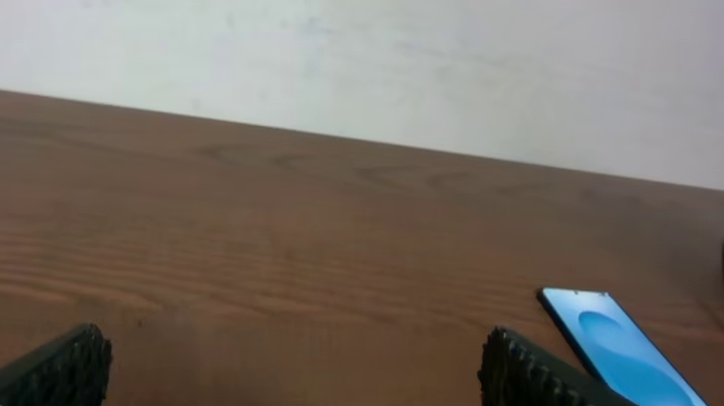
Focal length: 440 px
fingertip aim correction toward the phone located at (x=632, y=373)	right 25.4 centimetres and down 19.4 centimetres
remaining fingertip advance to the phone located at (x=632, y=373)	16.6 centimetres
